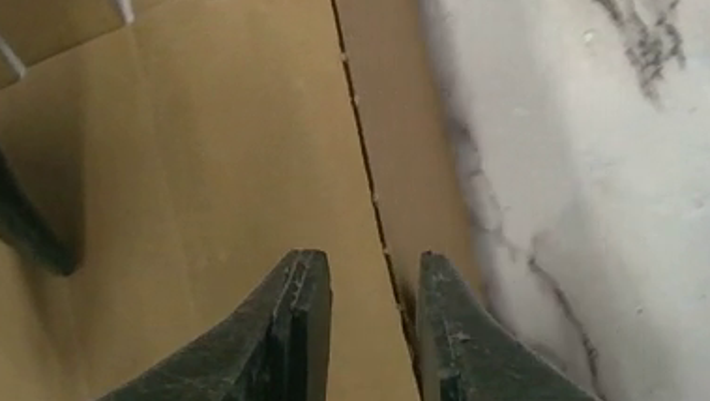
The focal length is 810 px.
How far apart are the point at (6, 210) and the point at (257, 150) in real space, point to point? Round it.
roughly 0.07 metres
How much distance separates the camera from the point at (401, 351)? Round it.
roughly 0.21 metres
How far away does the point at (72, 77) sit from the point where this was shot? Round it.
roughly 0.25 metres
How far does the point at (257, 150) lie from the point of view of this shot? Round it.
roughly 0.22 metres
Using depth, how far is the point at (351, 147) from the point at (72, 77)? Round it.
roughly 0.10 metres
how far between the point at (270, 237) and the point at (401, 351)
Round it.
roughly 0.05 metres
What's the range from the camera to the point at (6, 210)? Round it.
roughly 0.22 metres
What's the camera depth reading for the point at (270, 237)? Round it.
roughly 0.22 metres
